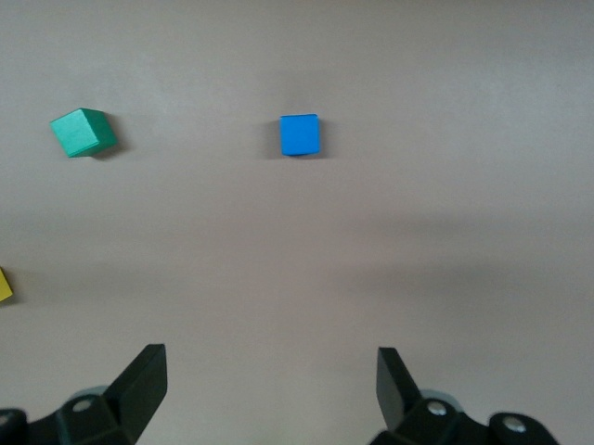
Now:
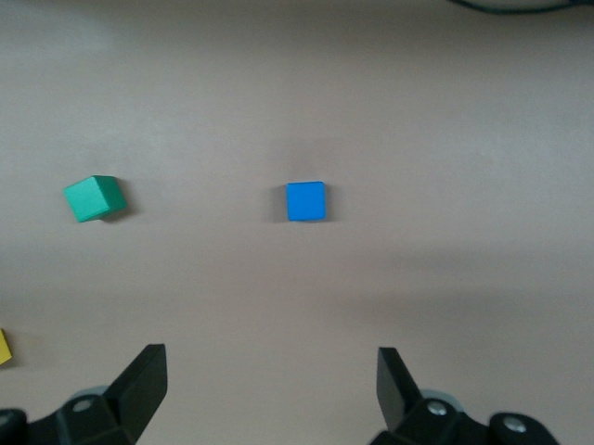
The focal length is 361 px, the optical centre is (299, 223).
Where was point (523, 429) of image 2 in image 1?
on the gripper
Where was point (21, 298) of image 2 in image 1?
[16, 237]
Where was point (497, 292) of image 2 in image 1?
[489, 229]
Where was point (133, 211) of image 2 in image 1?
[123, 148]
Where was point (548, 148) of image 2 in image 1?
[549, 82]
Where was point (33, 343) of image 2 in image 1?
[32, 280]
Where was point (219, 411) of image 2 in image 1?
[217, 344]
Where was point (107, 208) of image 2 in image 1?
[96, 142]
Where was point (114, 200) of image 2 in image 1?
[104, 135]
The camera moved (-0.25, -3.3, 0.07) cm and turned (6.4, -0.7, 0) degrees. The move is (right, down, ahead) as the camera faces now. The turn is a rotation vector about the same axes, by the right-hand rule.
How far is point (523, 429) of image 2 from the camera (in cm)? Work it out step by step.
Match in image 1: it moves with the camera, so can't triangulate
Estimated depth ≈ 9.3 cm
